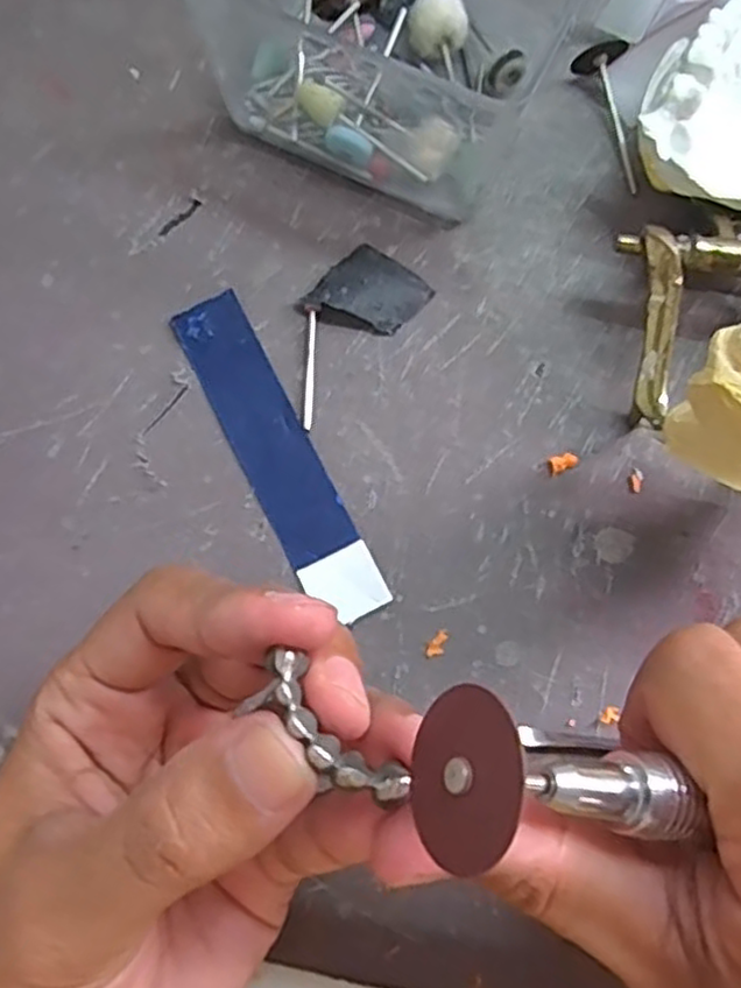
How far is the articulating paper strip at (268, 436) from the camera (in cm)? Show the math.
Edge pixels: (197, 305), (361, 620)
Physical size ≈ 10.1 cm
Size in pixels = √((361 − 197)² + (620 − 305)²) = 355 px
Focal length ≈ 780 px
Depth = focal length × physical size ÷ size in pixels = 780 × 10.1 ÷ 355 = 22.2 cm
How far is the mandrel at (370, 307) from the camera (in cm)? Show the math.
Edge pixels: (430, 287), (302, 426)
Physical size ≈ 5.6 cm
Size in pixels = √((430 − 302)² + (426 − 287)²) = 189 px
Depth = focal length × physical size ÷ size in pixels = 780 × 5.6 ÷ 189 = 23.1 cm
